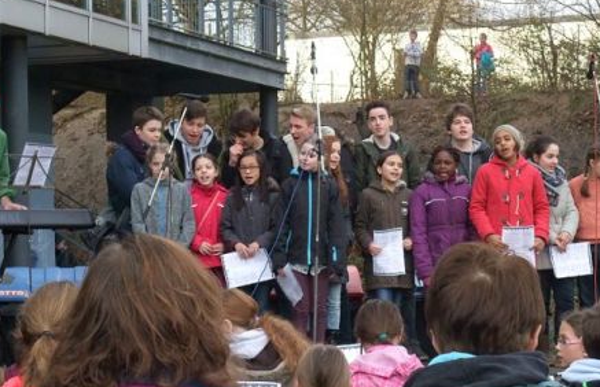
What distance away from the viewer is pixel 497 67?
2518 cm

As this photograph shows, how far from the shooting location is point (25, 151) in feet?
41.1

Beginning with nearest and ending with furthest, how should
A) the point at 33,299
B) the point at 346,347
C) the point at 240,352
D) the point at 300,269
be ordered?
the point at 33,299, the point at 240,352, the point at 346,347, the point at 300,269

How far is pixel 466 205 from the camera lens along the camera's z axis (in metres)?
11.2

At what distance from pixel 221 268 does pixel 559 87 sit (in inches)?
596

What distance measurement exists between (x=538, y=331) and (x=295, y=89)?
26644 millimetres

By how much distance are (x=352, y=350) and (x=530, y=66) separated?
59.5 ft

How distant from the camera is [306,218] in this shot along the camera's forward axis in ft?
35.4

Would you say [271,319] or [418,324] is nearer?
[271,319]

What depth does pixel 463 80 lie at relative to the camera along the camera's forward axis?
25825 millimetres

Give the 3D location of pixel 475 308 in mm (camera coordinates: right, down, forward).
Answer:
(413, 270, 3162)

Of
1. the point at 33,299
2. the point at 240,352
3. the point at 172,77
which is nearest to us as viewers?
the point at 33,299

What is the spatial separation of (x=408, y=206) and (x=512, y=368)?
26.9 ft

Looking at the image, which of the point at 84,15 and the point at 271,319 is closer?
the point at 271,319

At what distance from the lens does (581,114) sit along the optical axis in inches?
945

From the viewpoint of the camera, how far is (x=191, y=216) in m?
10.7

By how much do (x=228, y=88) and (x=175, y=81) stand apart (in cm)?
93

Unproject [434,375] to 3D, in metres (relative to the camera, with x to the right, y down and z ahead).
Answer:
(0.30, 0.41, 3.01)

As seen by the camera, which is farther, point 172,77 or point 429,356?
point 172,77

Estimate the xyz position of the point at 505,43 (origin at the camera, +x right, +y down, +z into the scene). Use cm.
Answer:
(387, -282, 2528)

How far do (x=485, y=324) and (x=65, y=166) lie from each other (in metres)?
26.8

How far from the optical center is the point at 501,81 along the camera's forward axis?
81.7 ft

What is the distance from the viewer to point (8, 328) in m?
9.54
